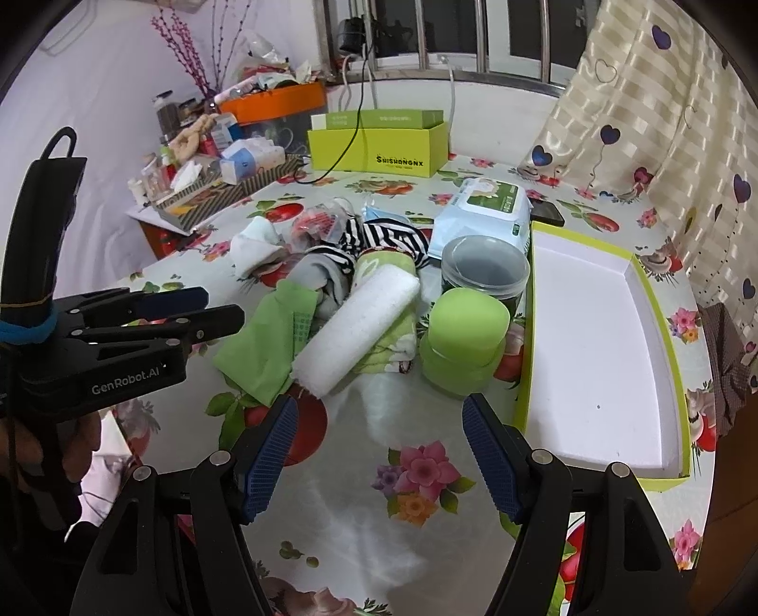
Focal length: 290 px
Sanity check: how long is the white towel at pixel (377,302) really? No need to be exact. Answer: Approx. 98 millimetres.
